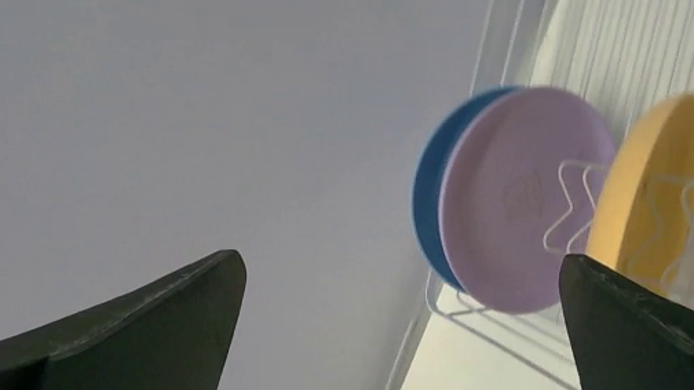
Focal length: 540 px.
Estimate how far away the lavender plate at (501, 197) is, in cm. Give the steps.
Real span ≈ 18.2 cm
Edges: (476, 299), (557, 90)
Span in the image = √((557 - 476)² + (299 - 90)²) = 224 px
Distance from the camera = focal length × real span / span in the image = 540 × 18.2 / 224 = 43.9 cm
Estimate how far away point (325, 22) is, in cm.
52.5
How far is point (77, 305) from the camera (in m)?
0.513
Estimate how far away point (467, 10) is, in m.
0.599
